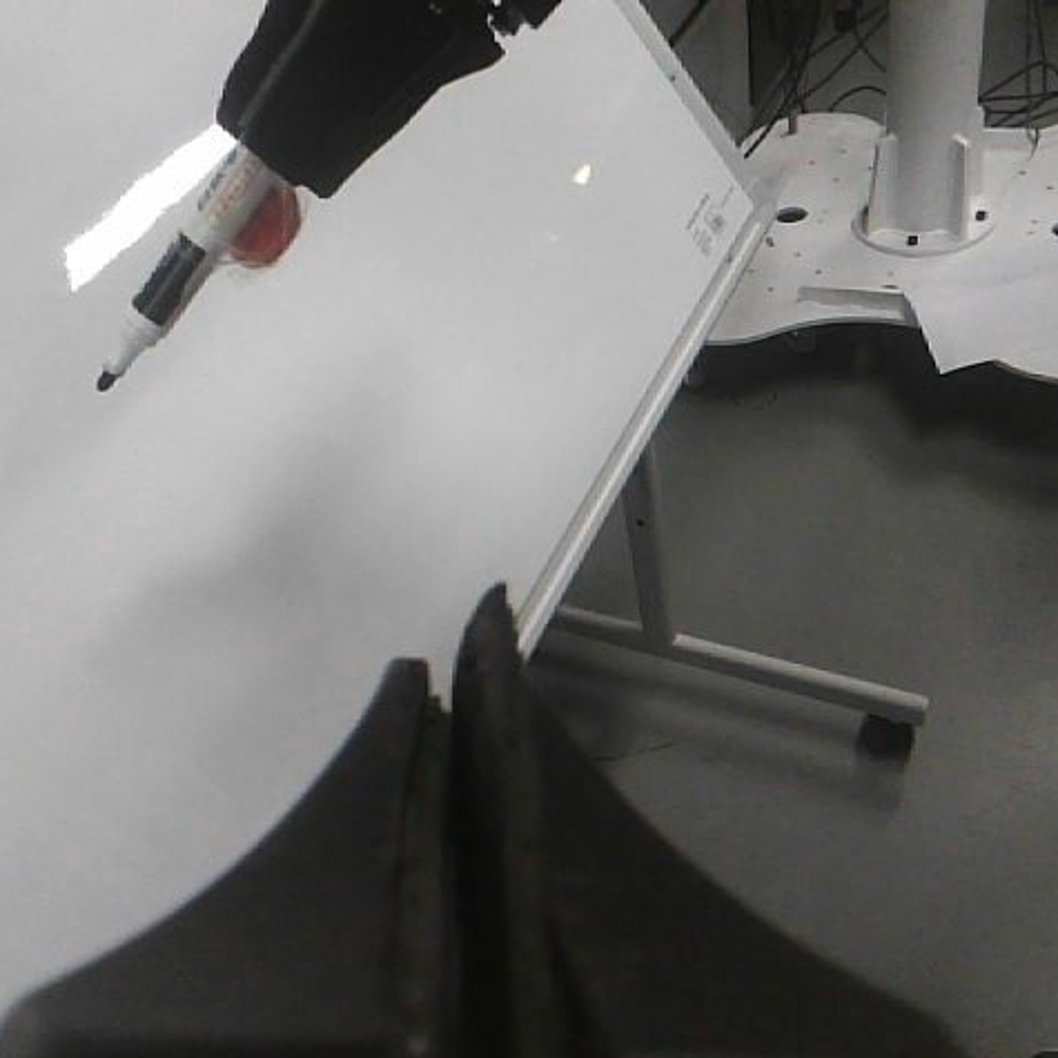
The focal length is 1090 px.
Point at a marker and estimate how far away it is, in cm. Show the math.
Position in the image: (243, 179)
Opposite edges: (123, 337), (262, 162)
Apparent size = sqrt((262 - 123)**2 + (337 - 162)**2) = 223 px
True size ~ 6.7 cm
Distance = focal length * true size / apparent size = 1090 * 6.7 / 223 = 32.7 cm
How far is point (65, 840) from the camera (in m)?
0.392
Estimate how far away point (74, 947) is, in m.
0.387
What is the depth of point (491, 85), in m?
0.604
